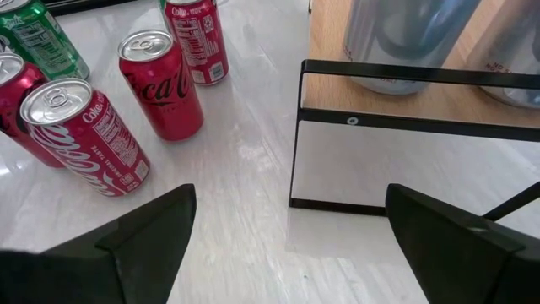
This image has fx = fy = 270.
If the green can at [32, 35] should be pushed toward the red can at [191, 15], do the fingers go on its left or right side in the camera image?
Options: left | right
Answer: left
Suppose wrapping paper unrolled sideways across the frame reached the green can at [32, 35] first and the red can at [191, 15] second. Which edge, right or left, did it start at?
Options: left | right
Answer: left
